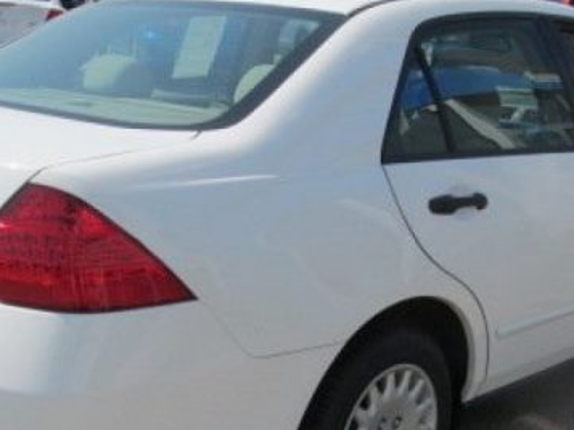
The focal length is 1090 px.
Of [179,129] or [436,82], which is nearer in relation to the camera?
[179,129]

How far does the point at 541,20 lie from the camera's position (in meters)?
3.98

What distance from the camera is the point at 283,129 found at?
114 inches

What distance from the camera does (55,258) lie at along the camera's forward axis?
2.46 metres

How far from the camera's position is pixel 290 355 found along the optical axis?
9.13 feet

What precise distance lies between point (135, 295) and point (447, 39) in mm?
1572

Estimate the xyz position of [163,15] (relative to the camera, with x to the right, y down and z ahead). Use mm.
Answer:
(-423, -680, 3747)

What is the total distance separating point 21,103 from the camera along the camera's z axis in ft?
10.7

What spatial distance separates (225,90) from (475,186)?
834mm

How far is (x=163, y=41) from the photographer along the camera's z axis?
3609mm

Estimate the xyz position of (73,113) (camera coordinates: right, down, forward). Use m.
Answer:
(-0.61, -0.29, 3.10)

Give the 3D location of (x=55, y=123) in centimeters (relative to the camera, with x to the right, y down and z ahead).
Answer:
(-63, -25, 298)

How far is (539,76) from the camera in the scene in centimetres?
393

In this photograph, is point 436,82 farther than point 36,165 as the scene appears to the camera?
Yes

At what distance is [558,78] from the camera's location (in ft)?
13.1

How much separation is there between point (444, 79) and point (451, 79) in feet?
0.13

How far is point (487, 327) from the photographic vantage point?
11.4ft

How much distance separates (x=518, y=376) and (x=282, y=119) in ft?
4.65

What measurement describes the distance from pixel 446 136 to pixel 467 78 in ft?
1.02

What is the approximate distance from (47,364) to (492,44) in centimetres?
205

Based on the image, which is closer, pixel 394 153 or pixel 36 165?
pixel 36 165
